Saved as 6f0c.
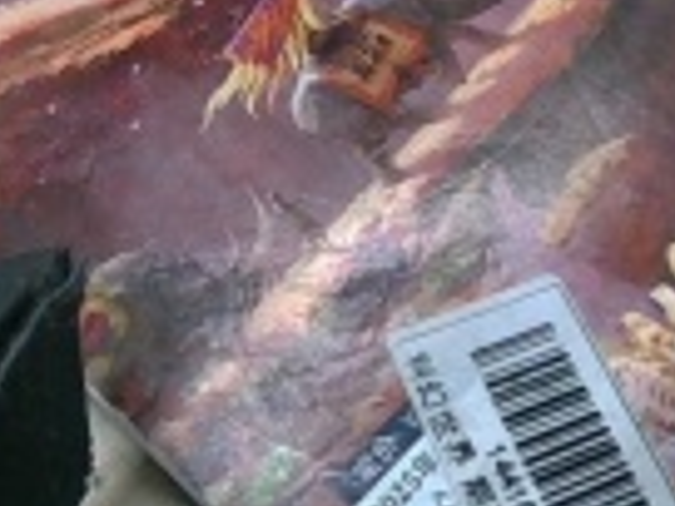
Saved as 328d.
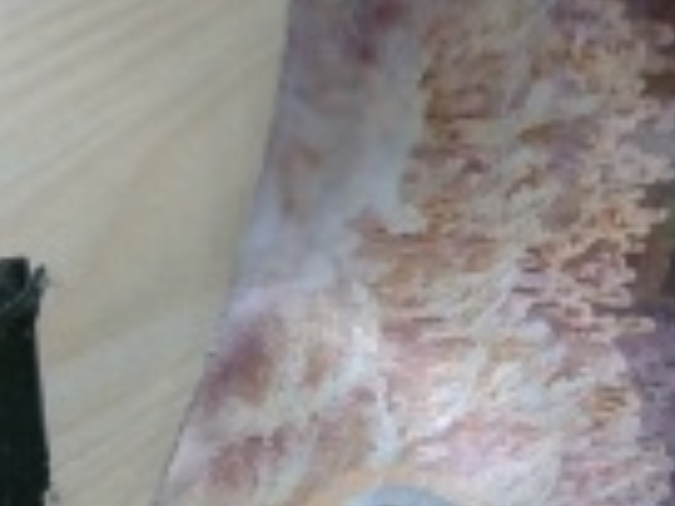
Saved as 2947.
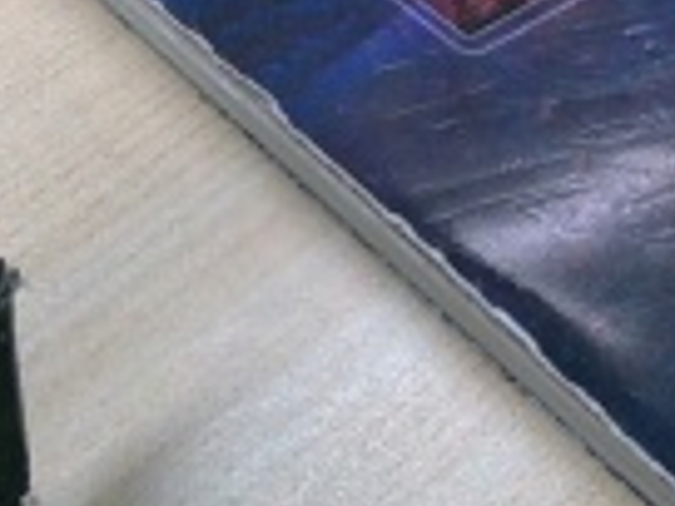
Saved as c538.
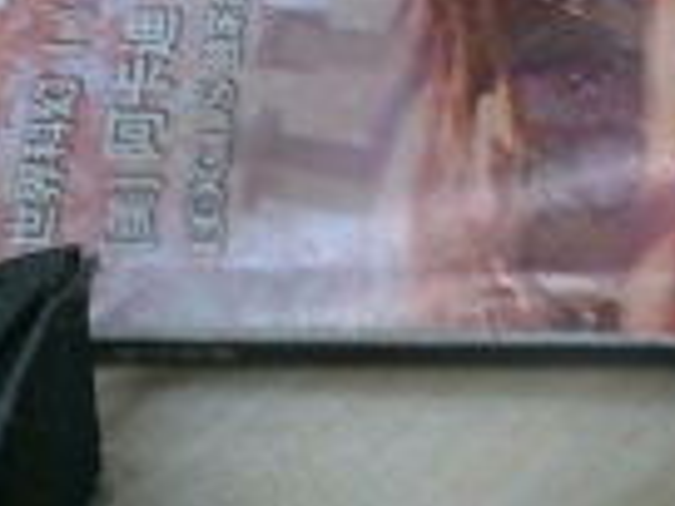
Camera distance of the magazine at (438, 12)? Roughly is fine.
123 millimeters.
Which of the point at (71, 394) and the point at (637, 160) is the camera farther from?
The point at (637, 160).
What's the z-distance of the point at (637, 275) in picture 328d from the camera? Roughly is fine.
173 millimeters.
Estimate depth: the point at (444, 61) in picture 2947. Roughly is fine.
126 millimeters.
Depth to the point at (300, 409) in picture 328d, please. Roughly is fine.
166 millimeters.
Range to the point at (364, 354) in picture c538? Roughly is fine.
110 millimeters.
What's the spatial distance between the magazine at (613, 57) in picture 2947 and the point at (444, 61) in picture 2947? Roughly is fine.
20 millimeters.
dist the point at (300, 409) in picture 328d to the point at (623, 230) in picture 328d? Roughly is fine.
60 millimeters.
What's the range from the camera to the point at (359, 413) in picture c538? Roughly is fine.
108 millimeters.
